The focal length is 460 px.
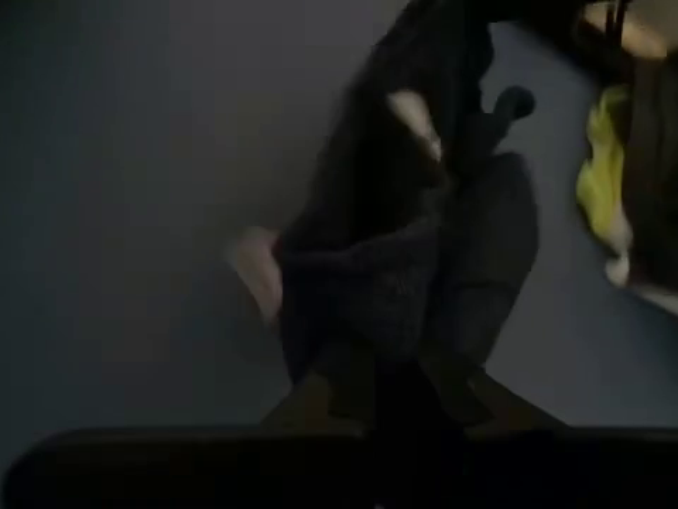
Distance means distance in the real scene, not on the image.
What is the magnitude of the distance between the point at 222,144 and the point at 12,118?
0.116m

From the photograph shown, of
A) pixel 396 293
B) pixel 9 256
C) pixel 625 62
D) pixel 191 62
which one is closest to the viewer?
pixel 396 293

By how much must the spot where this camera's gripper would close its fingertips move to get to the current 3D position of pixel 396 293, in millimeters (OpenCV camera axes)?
(1, -10, 10)

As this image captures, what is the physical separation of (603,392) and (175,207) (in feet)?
1.091

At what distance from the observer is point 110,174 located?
0.271m

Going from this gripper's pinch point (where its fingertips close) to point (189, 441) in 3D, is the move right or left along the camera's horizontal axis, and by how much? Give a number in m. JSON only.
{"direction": "left", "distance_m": 0.025}

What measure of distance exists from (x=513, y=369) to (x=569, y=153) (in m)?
0.243

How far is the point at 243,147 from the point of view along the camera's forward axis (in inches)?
12.23

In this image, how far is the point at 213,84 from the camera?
1.060ft

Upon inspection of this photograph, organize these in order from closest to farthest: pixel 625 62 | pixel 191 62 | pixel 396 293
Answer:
pixel 396 293, pixel 191 62, pixel 625 62

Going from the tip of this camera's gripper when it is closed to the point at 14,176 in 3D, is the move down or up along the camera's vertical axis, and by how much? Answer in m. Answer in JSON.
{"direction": "up", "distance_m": 0.063}

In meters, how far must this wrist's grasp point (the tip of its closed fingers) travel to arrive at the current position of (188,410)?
0.167

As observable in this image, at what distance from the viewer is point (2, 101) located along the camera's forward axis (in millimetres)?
266

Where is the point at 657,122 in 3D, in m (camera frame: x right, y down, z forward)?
(0.288, -0.120, 0.402)

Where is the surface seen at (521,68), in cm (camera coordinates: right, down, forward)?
(19.1, -19.3, 47.0)

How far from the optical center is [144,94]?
0.301 meters

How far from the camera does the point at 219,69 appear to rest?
0.330 meters

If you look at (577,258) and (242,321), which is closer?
(242,321)

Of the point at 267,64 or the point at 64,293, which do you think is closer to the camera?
the point at 64,293

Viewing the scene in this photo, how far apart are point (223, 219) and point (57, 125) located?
0.359ft

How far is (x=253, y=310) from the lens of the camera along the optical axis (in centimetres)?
26.8

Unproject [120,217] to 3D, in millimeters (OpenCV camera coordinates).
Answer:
(-124, -21, 263)

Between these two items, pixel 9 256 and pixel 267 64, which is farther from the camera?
pixel 267 64

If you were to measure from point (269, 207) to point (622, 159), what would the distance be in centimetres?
32.7

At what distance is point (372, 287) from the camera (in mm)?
119

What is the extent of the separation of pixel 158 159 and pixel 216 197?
4.2 centimetres

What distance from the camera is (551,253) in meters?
0.377
